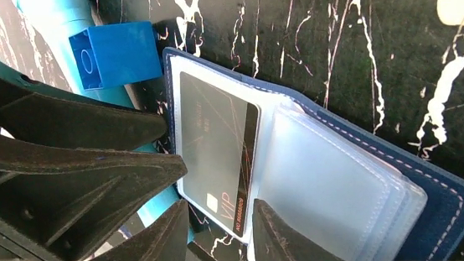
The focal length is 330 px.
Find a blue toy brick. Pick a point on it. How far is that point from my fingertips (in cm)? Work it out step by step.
Where the fingertips would meet: at (219, 208), depth ≈ 14.9 cm
Blue toy brick: at (116, 55), depth ≈ 17.8 cm
Forward = object depth − fingertip depth = 17.8 − 14.9 = 2.9 cm
Right of the fingertips ≈ -5.7 cm
Down from the fingertips ≈ -7.9 cm
Straight-line distance = √(forward² + right² + down²) = √(2.9² + (-5.7)² + (-7.9)²) = 10.2 cm
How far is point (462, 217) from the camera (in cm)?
10.0
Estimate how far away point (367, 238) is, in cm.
11.7
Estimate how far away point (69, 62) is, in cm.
22.2
